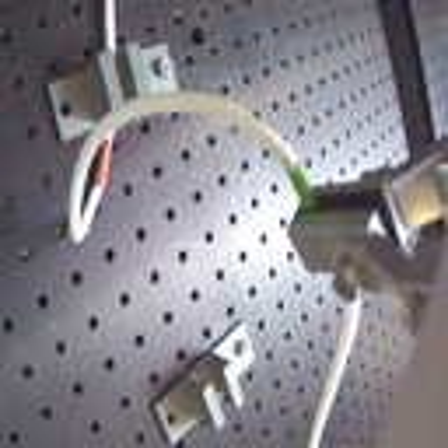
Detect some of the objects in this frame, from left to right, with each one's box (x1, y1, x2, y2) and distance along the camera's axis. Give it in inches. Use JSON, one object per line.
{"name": "gray metal bracket", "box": [49, 42, 178, 144], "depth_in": 8.5}
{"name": "gray metal bracket", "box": [154, 322, 256, 444], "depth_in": 10.0}

